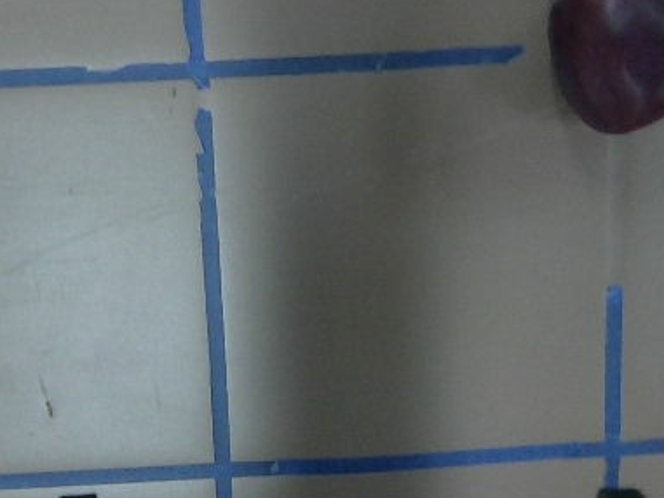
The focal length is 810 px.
> Please verify whether the lens is less than 30 cm from the spot at pixel (x=492, y=275). Answer yes or no.
no
> Give the 3D distance separating the spot at pixel (x=9, y=396) and the spot at pixel (x=215, y=37). (in centimetres) Use a full sentence.
The segment joining the spot at pixel (x=9, y=396) and the spot at pixel (x=215, y=37) has a length of 24.5 cm.
> Taking 70 cm as the threshold, is the spot at pixel (x=450, y=488) beyond it from the camera? Answer yes or no.
no
> Find the real distance, not the image one, between the spot at pixel (x=492, y=275) and the spot at pixel (x=361, y=46). (in centimetres) Use a full sentence.
Measured point to point, the spot at pixel (x=492, y=275) and the spot at pixel (x=361, y=46) are 15.6 cm apart.
> depth of the spot at pixel (x=241, y=42)
(in centimetres) Use a full sentence.
From the viewpoint of this photo, the spot at pixel (x=241, y=42) is 44.8 cm away.
